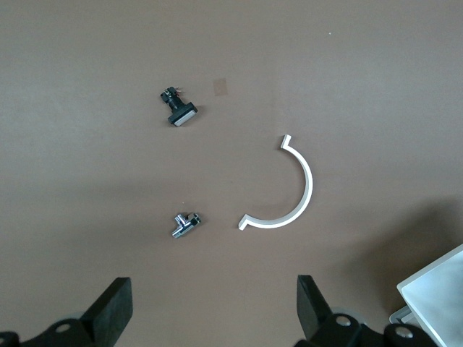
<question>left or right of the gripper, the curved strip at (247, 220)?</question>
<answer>It's right for the curved strip at (247, 220).</answer>
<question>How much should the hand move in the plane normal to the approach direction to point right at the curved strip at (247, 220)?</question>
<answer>The gripper should go 34 mm to the right and 52 mm down.</answer>
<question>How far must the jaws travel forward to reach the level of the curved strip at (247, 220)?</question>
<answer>Estimated 357 mm.</answer>
